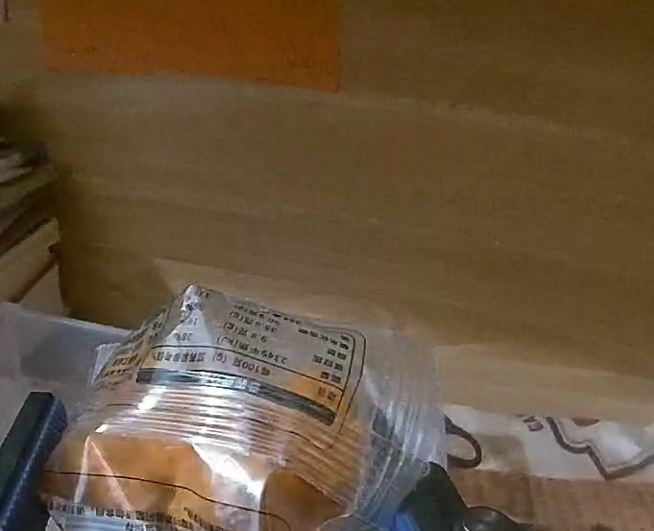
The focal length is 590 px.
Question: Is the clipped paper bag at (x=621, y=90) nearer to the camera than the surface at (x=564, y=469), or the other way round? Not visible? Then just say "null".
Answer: null

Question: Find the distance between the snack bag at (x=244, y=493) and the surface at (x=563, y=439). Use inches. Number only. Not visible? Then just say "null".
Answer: 14.4

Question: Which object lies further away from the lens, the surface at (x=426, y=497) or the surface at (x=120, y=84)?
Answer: surface at (x=120, y=84)

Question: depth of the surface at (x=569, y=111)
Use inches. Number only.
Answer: 12.6

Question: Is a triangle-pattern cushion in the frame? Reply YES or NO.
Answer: NO

